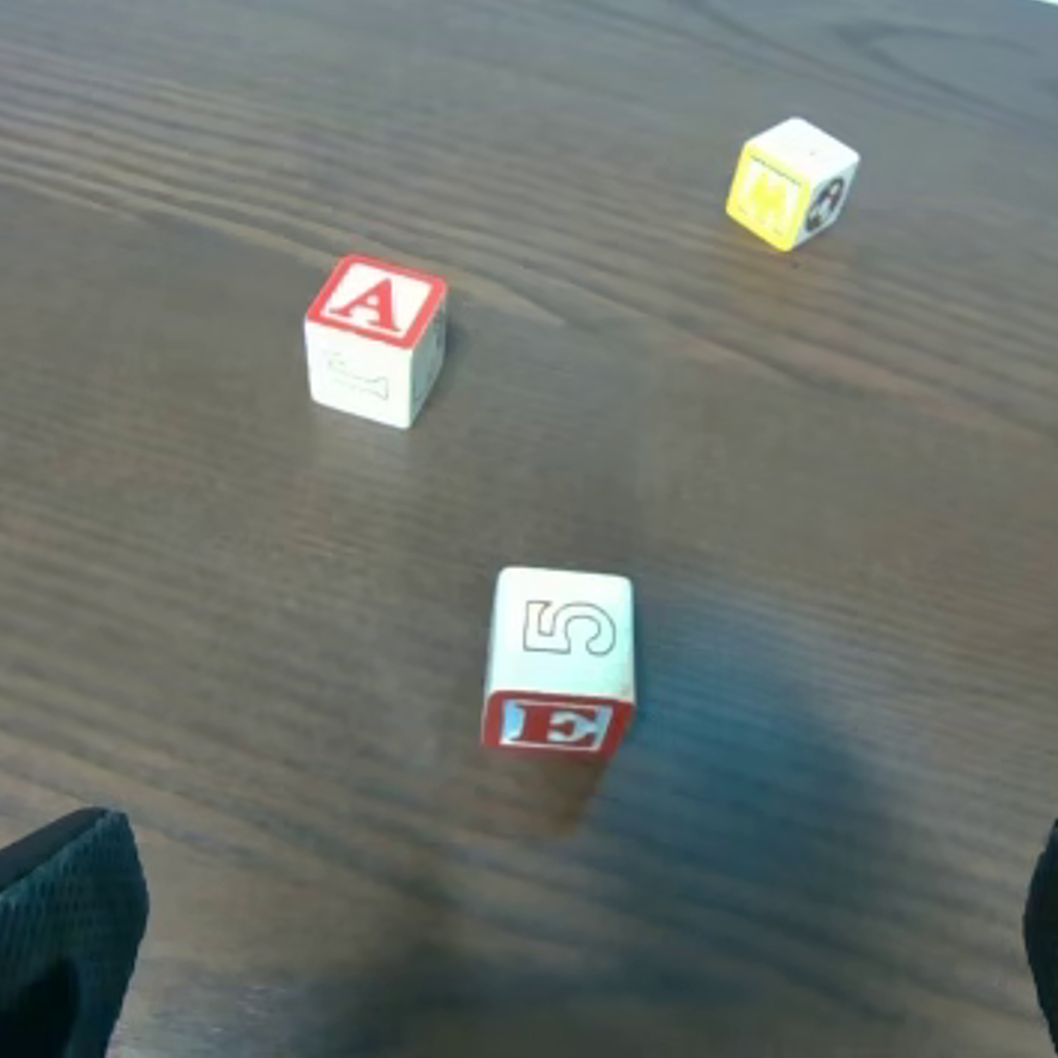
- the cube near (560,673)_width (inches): 1.2
